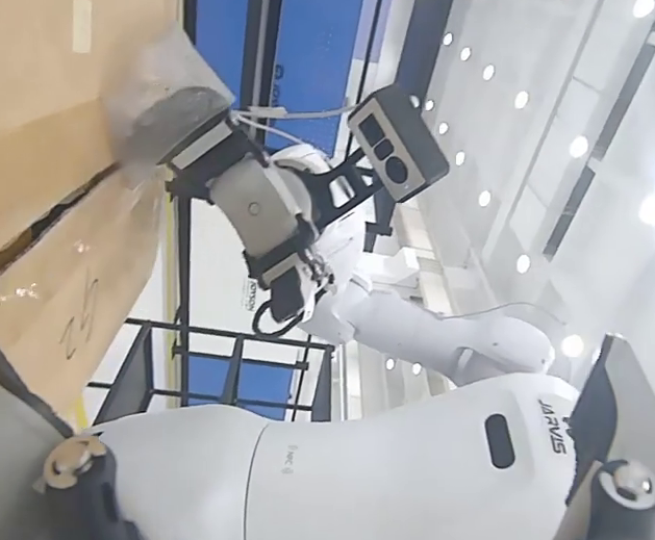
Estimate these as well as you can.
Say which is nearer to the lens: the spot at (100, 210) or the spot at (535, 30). The spot at (100, 210).
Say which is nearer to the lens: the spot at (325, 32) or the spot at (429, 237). The spot at (325, 32).
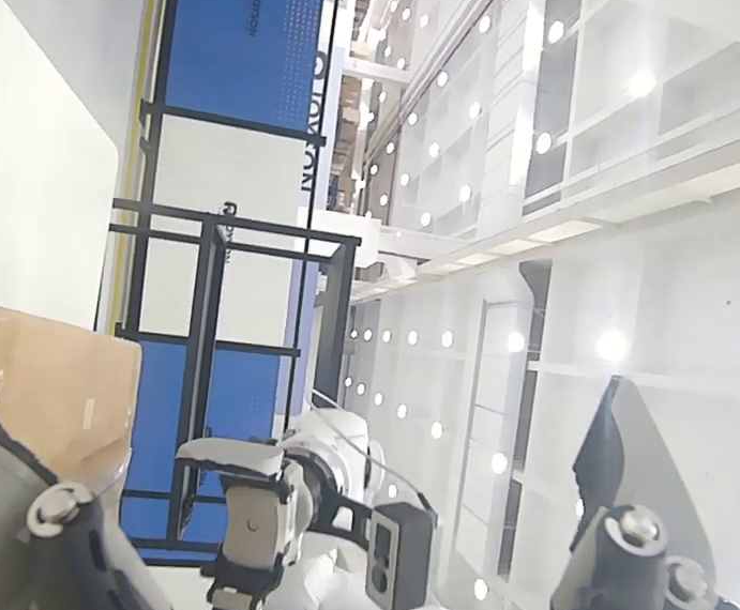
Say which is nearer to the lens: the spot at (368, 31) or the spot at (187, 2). The spot at (187, 2).
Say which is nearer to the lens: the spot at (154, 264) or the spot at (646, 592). The spot at (646, 592).
